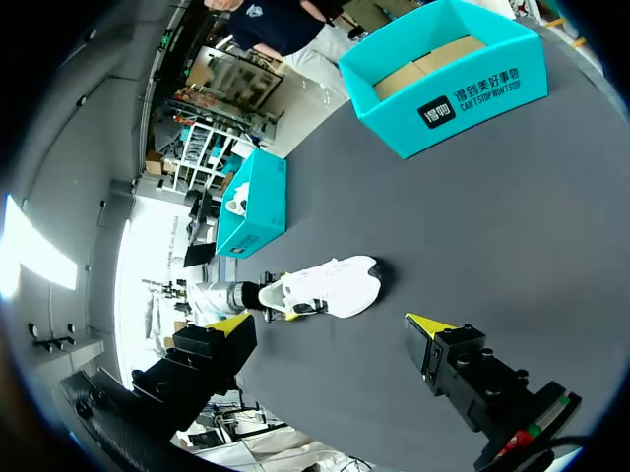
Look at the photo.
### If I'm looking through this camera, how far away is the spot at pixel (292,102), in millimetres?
About 2950 millimetres.

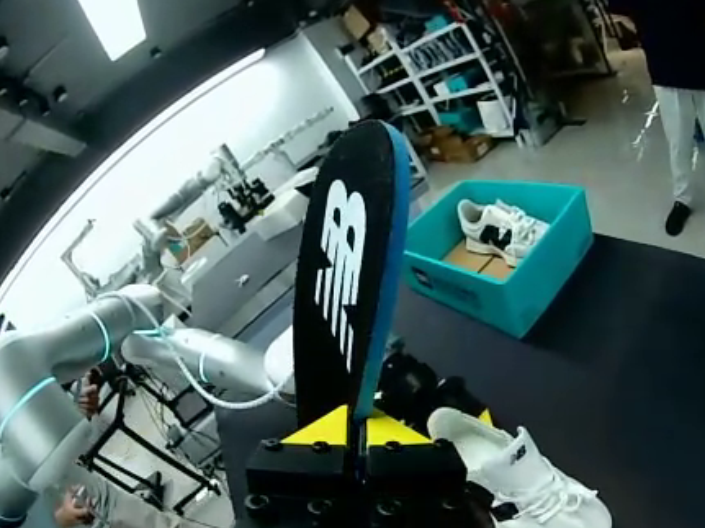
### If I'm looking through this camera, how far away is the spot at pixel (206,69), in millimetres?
About 3785 millimetres.

